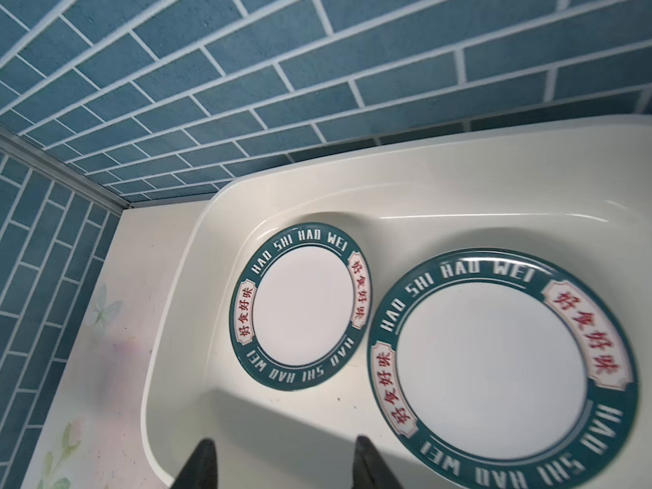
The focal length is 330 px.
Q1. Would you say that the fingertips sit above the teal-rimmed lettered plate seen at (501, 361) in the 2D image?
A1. No.

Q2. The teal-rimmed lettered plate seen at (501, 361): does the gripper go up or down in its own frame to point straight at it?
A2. In the tool frame, pointing straight at the teal-rimmed lettered plate seen at (501, 361) requires the gripper to move down.

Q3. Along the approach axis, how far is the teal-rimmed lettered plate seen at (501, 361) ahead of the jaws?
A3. The remaining forward travel before the fingers are even with the teal-rimmed lettered plate seen at (501, 361) is 14.9 cm.

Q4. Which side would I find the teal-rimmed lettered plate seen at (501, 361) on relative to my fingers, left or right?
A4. Relative to my fingers, the teal-rimmed lettered plate seen at (501, 361) is on my right.

